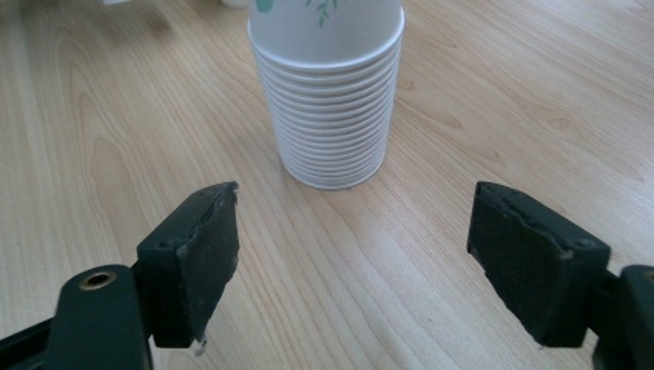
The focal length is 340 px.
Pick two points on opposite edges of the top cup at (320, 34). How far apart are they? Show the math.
Physical size ≈ 6.3 cm
Opposite edges: (250, 34), (397, 34)
Apparent size = 397 - 250 = 147 px
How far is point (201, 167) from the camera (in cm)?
23.1
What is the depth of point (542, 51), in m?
0.277
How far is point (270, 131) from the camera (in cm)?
24.6
